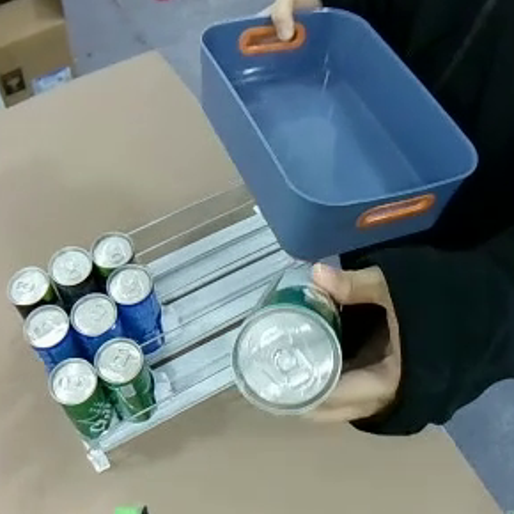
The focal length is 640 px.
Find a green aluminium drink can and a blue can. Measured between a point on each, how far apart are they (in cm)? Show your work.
Green aluminium drink can: pixel (126, 378), depth: about 63.9 cm
Blue can: pixel (130, 284), depth: about 68.5 cm
Difference across the image: about 10.2 cm
Depth difference = 68.5 - 63.9 = 4.6 cm
Distance = sqrt(difference across the image^2 + depth difference^2) = sqrt(10.2^2 + 4.6^2) = 11.2 cm
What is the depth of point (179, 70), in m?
2.222
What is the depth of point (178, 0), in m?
2.423
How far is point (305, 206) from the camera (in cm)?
52.6
